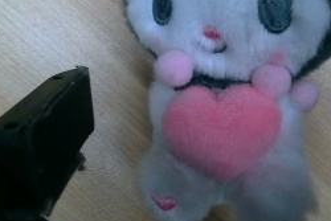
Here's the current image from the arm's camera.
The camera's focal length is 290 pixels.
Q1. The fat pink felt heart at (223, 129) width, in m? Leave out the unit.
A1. 0.027

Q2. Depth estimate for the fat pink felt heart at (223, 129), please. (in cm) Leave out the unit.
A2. 7.1

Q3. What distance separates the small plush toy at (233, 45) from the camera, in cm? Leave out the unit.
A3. 7.4

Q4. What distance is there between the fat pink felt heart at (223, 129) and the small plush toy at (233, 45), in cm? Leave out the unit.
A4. 2.1

